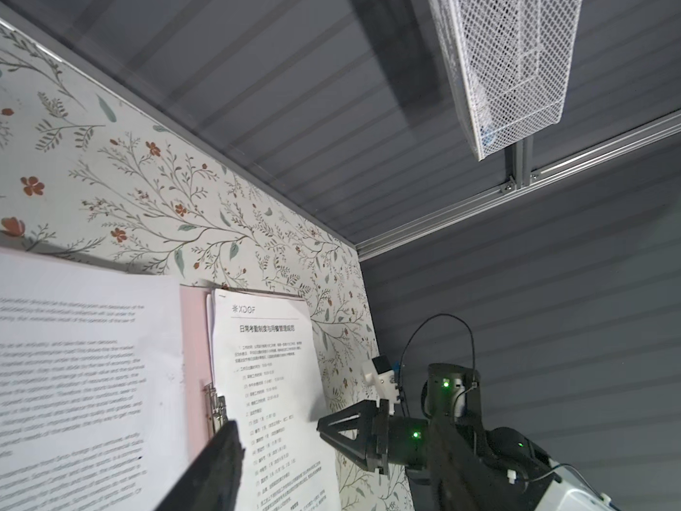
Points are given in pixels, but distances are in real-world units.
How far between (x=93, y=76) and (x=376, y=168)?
1.543ft

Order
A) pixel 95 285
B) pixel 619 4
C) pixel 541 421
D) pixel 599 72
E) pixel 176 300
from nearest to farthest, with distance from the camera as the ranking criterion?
pixel 95 285
pixel 176 300
pixel 619 4
pixel 599 72
pixel 541 421

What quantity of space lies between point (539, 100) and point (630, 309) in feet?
1.628

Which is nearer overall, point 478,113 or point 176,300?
point 176,300

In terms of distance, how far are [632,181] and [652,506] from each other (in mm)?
594

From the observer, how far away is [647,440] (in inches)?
24.44

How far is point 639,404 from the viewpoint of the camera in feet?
2.091

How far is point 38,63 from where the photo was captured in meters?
0.301

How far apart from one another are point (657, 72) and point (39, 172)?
896 millimetres

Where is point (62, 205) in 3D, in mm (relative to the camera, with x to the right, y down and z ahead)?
(-246, -41, 281)

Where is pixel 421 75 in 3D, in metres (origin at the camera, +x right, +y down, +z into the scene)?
(0.121, -0.253, 0.490)

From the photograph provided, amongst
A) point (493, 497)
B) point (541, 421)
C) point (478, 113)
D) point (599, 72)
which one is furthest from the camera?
point (541, 421)

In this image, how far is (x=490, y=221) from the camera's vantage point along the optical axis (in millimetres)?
850

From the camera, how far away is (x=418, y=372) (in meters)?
0.841

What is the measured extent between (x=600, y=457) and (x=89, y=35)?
1.029 meters

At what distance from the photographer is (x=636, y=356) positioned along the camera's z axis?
0.656 metres

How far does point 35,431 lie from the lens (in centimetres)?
21.8

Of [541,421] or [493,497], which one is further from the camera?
[541,421]

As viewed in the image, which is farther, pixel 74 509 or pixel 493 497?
pixel 74 509

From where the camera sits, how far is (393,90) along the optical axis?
50.1cm

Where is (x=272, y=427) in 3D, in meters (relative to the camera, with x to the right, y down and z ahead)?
(-0.087, 0.206, 0.415)

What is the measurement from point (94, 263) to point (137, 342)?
0.253ft

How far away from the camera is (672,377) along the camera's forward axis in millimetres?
627
